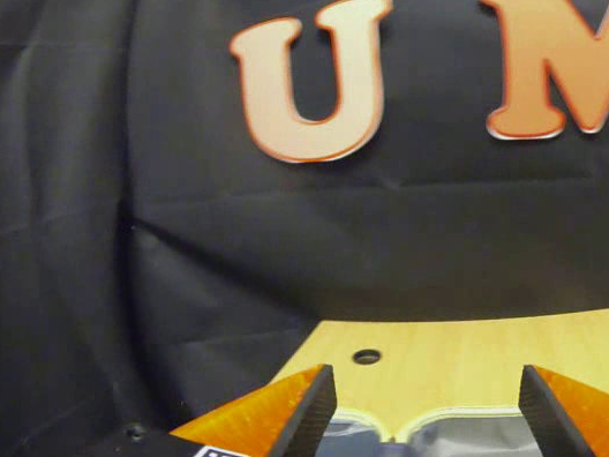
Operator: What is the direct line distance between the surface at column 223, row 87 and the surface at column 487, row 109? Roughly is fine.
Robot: 50 centimetres
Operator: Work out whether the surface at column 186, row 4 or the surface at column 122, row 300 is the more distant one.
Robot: the surface at column 122, row 300
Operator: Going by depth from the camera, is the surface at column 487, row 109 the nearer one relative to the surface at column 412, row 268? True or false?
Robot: true
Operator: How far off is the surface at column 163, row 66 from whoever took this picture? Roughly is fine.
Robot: 71 centimetres
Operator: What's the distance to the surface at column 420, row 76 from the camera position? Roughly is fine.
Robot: 53 centimetres
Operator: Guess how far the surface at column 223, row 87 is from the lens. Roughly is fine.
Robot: 67 centimetres
